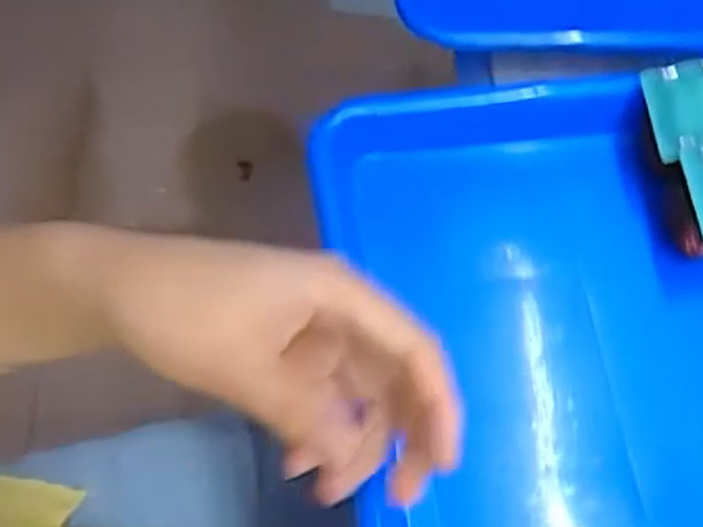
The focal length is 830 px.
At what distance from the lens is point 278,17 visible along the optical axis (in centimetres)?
159.8

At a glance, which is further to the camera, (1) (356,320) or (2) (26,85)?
(2) (26,85)

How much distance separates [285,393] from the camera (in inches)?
10.03

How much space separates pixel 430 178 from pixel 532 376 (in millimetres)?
123

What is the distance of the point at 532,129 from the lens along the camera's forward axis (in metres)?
0.425

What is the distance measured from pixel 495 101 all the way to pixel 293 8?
123.0 centimetres

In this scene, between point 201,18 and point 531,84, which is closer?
point 531,84

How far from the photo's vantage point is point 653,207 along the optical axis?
16.63 inches

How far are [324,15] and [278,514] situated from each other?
1.186 m

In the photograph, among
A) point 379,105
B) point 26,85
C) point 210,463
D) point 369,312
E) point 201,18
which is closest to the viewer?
point 369,312

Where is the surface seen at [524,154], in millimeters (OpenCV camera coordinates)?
(91, -57, 432)

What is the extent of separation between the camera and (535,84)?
0.414 metres

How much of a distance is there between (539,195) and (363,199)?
94 millimetres

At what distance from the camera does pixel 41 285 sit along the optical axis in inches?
11.28

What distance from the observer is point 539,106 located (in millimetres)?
418

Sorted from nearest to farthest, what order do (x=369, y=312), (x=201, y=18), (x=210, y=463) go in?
(x=369, y=312) < (x=210, y=463) < (x=201, y=18)

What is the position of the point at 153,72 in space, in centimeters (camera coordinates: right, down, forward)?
(-38.7, -37.8, 176.6)

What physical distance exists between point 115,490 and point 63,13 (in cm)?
141.5

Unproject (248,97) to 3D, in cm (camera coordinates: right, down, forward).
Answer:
(-19.9, -33.3, 175.1)

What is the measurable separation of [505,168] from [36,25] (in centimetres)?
158.2

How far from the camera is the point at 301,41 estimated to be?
1627 mm

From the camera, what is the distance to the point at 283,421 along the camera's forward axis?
0.255 m

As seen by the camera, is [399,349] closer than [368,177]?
Yes
